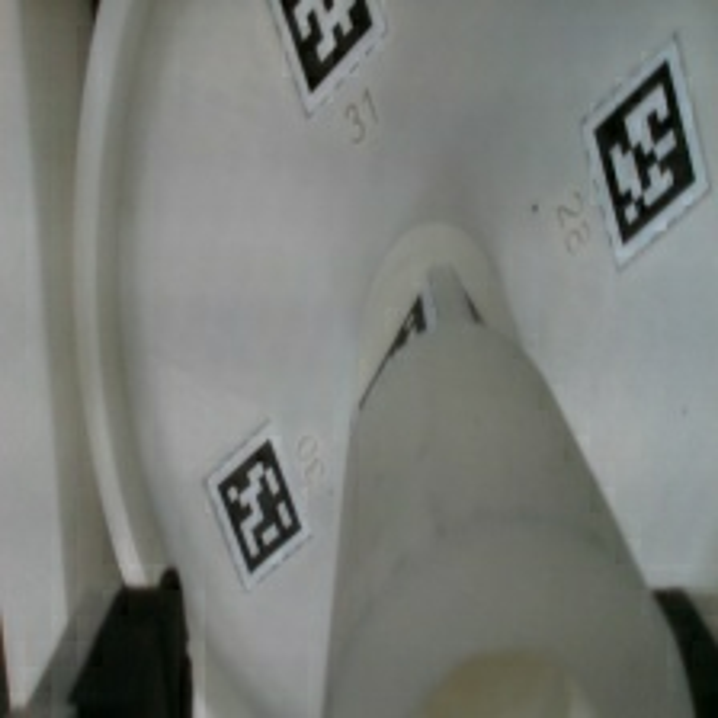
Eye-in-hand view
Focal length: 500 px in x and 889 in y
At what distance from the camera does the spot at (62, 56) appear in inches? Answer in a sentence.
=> From the lens, the spot at (62, 56) is about 5.3 inches away.
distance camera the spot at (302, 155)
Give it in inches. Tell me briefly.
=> The scene depth at the spot at (302, 155) is 5.6 inches.
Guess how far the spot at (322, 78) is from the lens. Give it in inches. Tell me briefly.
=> The spot at (322, 78) is at a depth of 5.4 inches.
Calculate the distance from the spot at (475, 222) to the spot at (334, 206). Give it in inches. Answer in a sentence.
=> Measured in 3D, the distance from the spot at (475, 222) to the spot at (334, 206) is 1.6 inches.
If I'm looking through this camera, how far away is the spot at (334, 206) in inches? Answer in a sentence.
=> Relative to the camera, the spot at (334, 206) sits at a depth of 5.7 inches.
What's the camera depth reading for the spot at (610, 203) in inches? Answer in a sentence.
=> Looking through the camera, the spot at (610, 203) is about 5.5 inches away.
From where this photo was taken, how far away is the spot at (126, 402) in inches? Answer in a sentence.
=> From where the picture was taken, the spot at (126, 402) is about 6.1 inches away.
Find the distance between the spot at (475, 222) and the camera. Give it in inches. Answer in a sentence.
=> Seen from the camera, the spot at (475, 222) lies at a depth of 5.6 inches.
